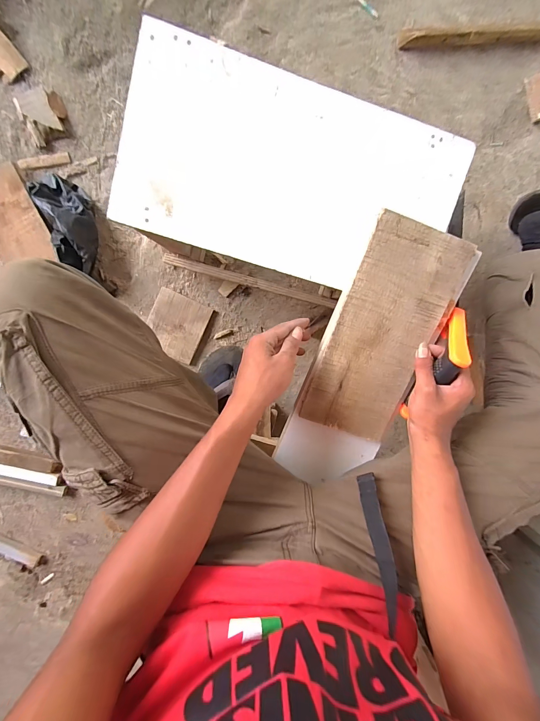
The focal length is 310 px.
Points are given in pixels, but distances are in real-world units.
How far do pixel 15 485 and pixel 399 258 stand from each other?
884mm

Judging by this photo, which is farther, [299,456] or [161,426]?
[299,456]

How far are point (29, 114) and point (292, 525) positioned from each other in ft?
2.76

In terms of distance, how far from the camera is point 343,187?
393 mm

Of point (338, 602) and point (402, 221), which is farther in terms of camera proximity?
point (402, 221)

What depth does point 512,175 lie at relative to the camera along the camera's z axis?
0.66 m

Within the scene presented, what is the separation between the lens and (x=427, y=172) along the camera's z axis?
39.3 centimetres

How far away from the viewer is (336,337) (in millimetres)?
411

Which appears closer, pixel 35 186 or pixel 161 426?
pixel 161 426

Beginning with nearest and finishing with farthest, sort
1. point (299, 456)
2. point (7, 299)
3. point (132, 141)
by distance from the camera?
point (7, 299) < point (132, 141) < point (299, 456)

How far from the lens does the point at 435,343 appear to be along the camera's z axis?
42.8cm

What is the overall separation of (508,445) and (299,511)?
30.5cm

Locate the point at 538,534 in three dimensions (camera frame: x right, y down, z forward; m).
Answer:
(0.579, 0.374, 0.668)

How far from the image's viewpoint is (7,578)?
69.2 cm

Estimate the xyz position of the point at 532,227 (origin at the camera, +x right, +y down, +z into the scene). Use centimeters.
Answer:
(52.9, -26.7, 62.4)

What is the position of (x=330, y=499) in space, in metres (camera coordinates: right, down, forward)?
(0.079, 0.181, 0.403)

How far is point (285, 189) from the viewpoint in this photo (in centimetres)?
39.5

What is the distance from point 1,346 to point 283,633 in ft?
1.15

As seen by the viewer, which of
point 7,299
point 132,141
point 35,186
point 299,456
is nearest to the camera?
point 7,299

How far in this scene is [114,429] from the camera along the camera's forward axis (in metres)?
0.32

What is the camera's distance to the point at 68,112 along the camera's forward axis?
1.968 feet

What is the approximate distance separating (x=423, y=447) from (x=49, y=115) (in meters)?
0.86

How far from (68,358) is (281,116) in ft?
1.21
